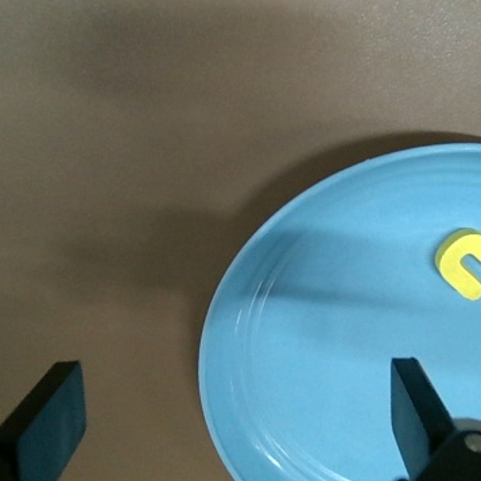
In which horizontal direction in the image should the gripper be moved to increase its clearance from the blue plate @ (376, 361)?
left

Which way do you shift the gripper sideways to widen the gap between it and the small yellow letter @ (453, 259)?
left

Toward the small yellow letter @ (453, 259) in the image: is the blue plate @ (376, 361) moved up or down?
up

